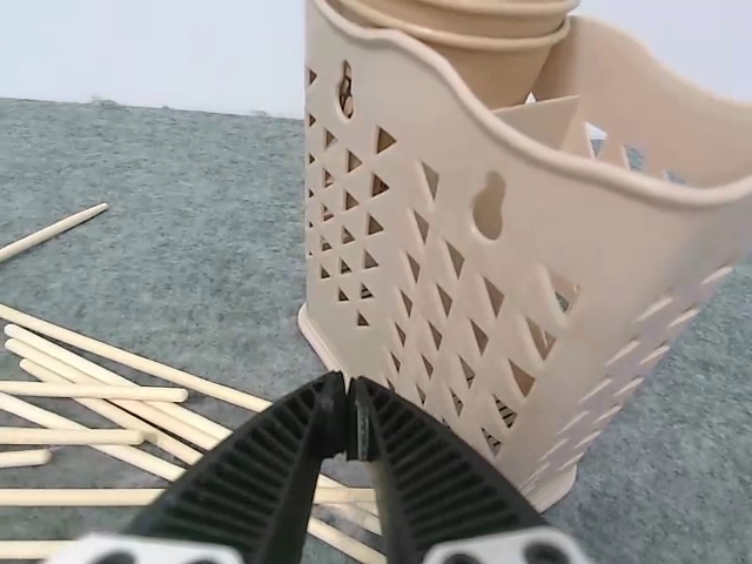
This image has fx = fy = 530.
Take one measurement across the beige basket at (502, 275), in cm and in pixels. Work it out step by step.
True size ~ 15.1 cm
Opposite edges: (306, 245), (726, 274)
Apparent size = sqrt((726 - 306)**2 + (274 - 245)**2) = 421 px
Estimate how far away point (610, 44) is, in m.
0.159
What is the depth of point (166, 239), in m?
0.299
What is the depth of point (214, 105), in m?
0.418
